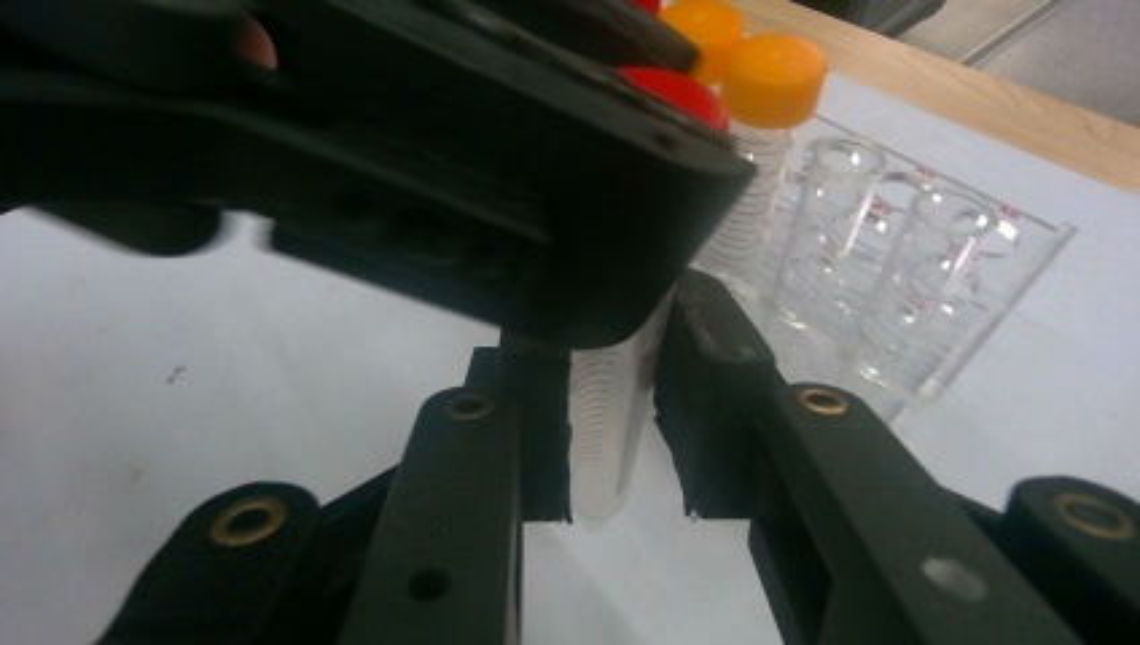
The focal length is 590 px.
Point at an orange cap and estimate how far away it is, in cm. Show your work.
Position in the image: (778, 71)
Opposite edges: (762, 128), (784, 37)
Apparent span = sqrt((784 - 762)^2 + (128 - 37)^2) = 94 px
Physical span ≈ 2.0 cm
Distance = focal length * physical span / apparent span = 590 * 2.0 / 94 = 12.6 cm
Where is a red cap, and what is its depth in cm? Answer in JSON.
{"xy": [689, 95], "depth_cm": 8.2}
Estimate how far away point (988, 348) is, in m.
0.222
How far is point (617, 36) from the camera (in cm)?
8.1
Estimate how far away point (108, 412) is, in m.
0.215
